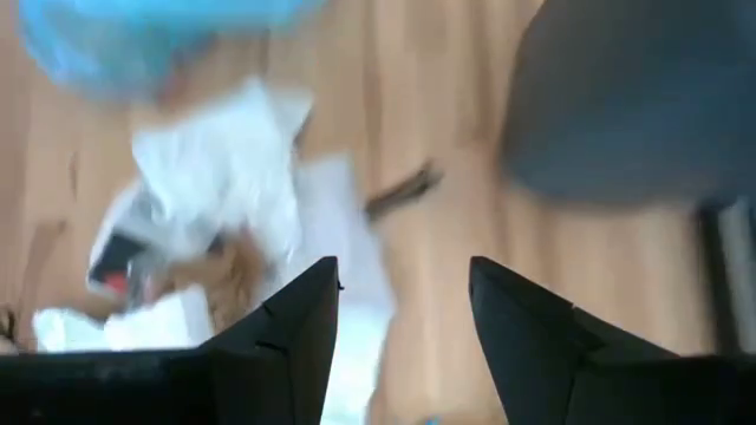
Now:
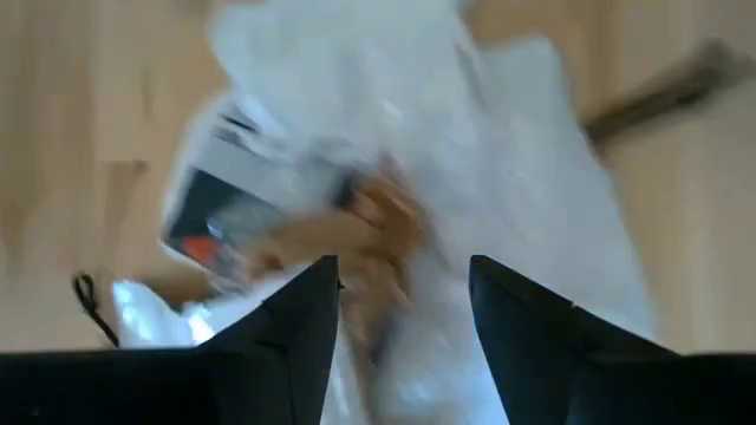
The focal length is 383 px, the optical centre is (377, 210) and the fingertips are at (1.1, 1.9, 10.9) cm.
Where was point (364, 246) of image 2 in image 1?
[228, 278]
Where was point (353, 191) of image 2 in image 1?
[222, 246]
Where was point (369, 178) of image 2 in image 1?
[231, 238]
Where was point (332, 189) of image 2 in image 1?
[208, 244]
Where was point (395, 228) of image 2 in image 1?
[247, 268]
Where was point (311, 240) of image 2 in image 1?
[195, 274]
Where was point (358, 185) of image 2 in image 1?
[225, 242]
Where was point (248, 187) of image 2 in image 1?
[153, 242]
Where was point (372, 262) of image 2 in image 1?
[232, 289]
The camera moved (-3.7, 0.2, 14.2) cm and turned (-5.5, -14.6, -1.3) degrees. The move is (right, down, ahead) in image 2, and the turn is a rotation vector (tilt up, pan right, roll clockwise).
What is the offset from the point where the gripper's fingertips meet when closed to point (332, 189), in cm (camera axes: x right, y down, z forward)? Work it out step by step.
Match in image 1: (208, 244)
Lens distortion: small, but the parallax is too slight for a reliable depth
Depth ≈ 20.9 cm
Right of the camera = (x − centre x) × depth / focal length = (332 − 377) × 20.9 / 383 = -2.5 cm
Down from the camera = (y − centre y) × depth / focal length = (189 − 210) × 20.9 / 383 = -1.1 cm
From the fingertips = (right, down, depth) − fingertips = (-2.5, -1.1, 20.9) − (1.1, 1.9, 10.9) = (-3.6, -3.0, 10.0) cm
Between the fingers? no
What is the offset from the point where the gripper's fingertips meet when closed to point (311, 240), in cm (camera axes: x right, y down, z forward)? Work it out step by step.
Match in image 1: (195, 274)
Lens distortion: small, but the parallax is too slight for a reliable depth
Depth ≈ 19.1 cm
Right of the camera = (x − centre x) × depth / focal length = (311 − 377) × 19.1 / 383 = -3.3 cm
Down from the camera = (y − centre y) × depth / focal length = (240 − 210) × 19.1 / 383 = 1.5 cm
From the fingertips = (right, down, depth) − fingertips = (-3.3, 1.5, 19.1) − (1.1, 1.9, 10.9) = (-4.4, -0.4, 8.2) cm
Between the fingers? no
